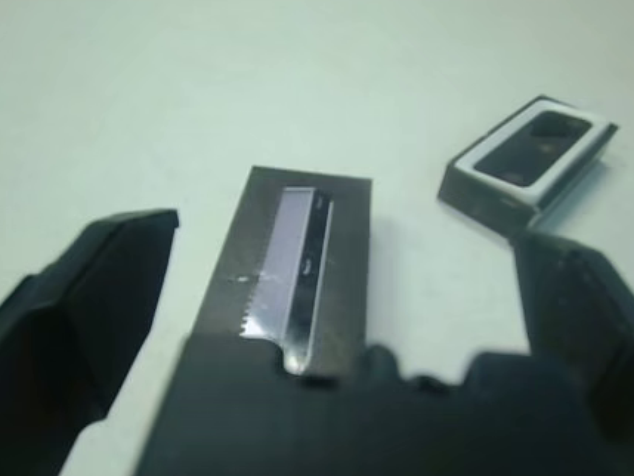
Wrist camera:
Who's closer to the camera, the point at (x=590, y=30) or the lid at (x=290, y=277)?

The lid at (x=290, y=277) is nearer.

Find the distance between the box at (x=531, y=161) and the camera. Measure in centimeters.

The box at (x=531, y=161) sits about 21.3cm away.

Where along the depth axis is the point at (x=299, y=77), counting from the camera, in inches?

The point at (x=299, y=77) sits about 12.2in away.

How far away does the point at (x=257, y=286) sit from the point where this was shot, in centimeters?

Around 14.6cm.

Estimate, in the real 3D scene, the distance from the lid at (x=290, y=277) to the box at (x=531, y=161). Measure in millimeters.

It comes to 141mm.

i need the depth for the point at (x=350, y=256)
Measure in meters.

Estimated at 0.158m.

